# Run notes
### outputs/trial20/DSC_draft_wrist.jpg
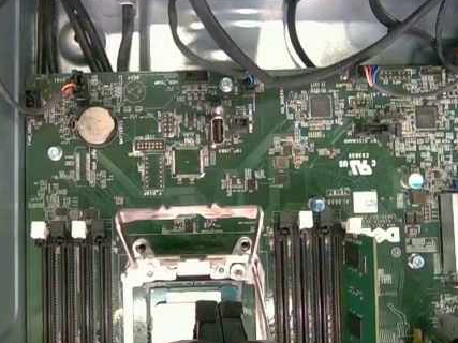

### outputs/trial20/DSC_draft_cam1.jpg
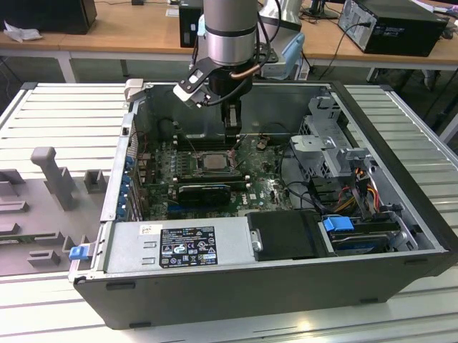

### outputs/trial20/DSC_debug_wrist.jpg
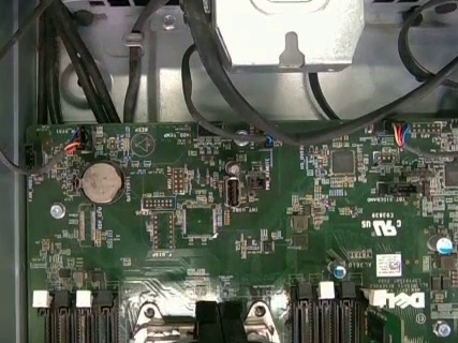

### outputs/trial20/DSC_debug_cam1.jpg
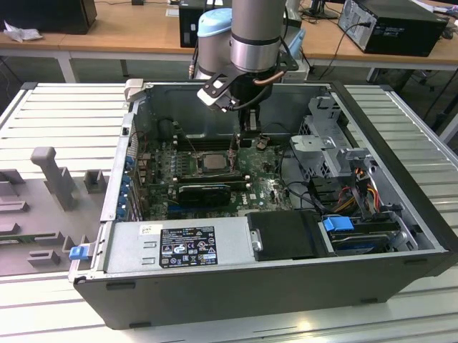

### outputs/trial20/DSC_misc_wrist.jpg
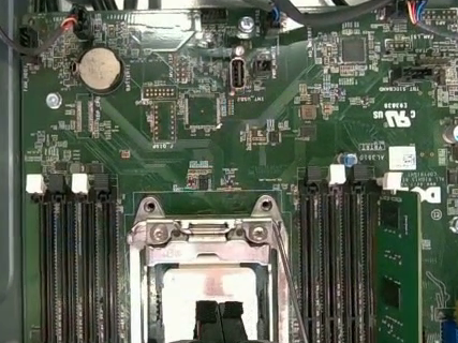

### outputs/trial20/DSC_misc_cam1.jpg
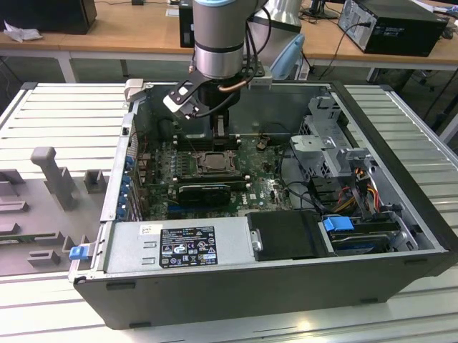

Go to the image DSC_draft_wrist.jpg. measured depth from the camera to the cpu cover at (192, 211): 0.228 meters
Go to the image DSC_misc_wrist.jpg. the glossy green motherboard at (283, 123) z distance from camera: 0.207 meters
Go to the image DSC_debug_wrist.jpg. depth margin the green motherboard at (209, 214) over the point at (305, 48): 0.080 meters
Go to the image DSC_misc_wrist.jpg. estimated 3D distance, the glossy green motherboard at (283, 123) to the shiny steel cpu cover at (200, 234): 0.066 meters
